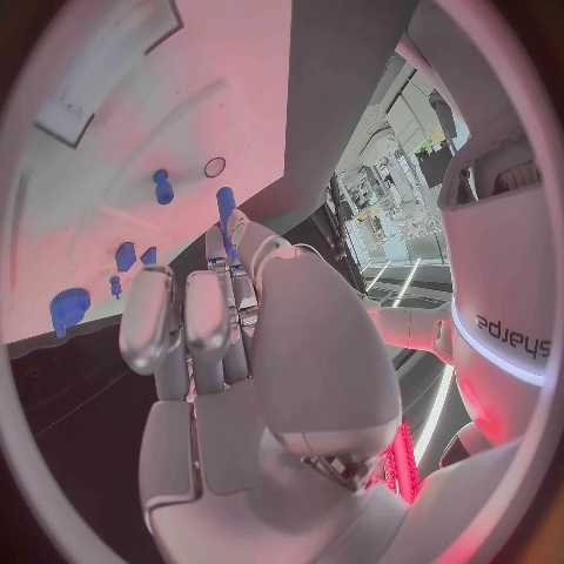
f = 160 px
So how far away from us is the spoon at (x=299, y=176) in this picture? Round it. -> I don't see a spoon.
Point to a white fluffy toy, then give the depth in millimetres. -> The camera can't see the white fluffy toy from here.
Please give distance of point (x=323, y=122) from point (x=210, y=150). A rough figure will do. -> approximately 150 millimeters
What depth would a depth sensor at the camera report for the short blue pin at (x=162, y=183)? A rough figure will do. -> approximately 92 millimeters
